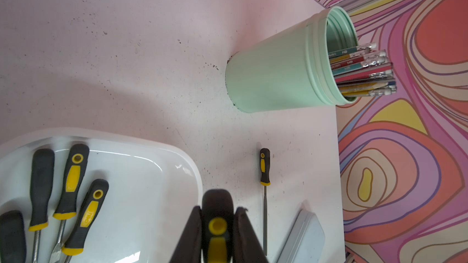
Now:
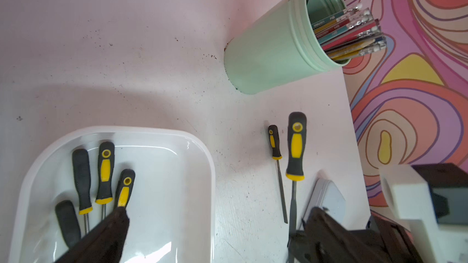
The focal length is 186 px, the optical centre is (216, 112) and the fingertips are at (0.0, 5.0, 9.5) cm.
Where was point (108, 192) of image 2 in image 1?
[71, 205]
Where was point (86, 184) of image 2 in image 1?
[45, 194]
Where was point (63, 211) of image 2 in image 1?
[7, 225]
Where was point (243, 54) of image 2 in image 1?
[249, 71]
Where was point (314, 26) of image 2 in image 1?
[328, 57]
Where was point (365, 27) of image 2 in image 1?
[380, 69]
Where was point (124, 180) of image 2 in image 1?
[94, 193]
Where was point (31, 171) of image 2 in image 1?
out of view
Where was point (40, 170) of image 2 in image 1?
out of view
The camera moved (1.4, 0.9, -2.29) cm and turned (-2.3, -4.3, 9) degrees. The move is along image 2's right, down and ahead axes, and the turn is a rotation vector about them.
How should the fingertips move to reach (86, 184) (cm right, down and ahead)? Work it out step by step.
In image 1: (45, 194)
Lens distortion: small
With the camera's turn undone = (45, 194) rotated by (2.3, 4.3, -9) degrees = (85, 203)
Disparity in y = 203 − 184 = 19 px
Pixels from centre = 203 − 112 = 91 px
Depth = (focal length × move down − pixels from centre × move ahead) ÷ disparity = (186 × 0.9 − 91 × (-2.29)) ÷ 19 = (167.4 − (-208.39)) ÷ 19 = 375.79 ÷ 19 = 19.8 cm
Right of the camera ≈ -14.0 cm
Down from the camera ≈ 7.2 cm
Offset = (right, down, depth) − fingertips = (-14.0, 7.2, 19.8) − (0.0, 5.0, 9.5) = (-14.0, 2.2, 10.3) cm
Between the fingers? no
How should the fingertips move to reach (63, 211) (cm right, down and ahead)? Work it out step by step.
In image 1: (7, 225)
Lens distortion: small
With the camera's turn undone = (7, 225) rotated by (2.3, 4.3, -9) degrees = (58, 235)
Disparity in y = 235 − 211 = 24 px
Pixels from centre = 235 − 112 = 123 px
Depth = (focal length × move down − pixels from centre × move ahead) ÷ disparity = (186 × 0.9 − 123 × (-2.29)) ÷ 24 = (167.4 − (-281.67)) ÷ 24 = 449.07 ÷ 24 = 18.7 cm
Right of the camera ≈ -15.5 cm
Down from the camera ≈ 9.3 cm
Offset = (right, down, depth) − fingertips = (-15.5, 9.3, 18.7) − (0.0, 5.0, 9.5) = (-15.5, 4.3, 9.2) cm
Between the fingers? no
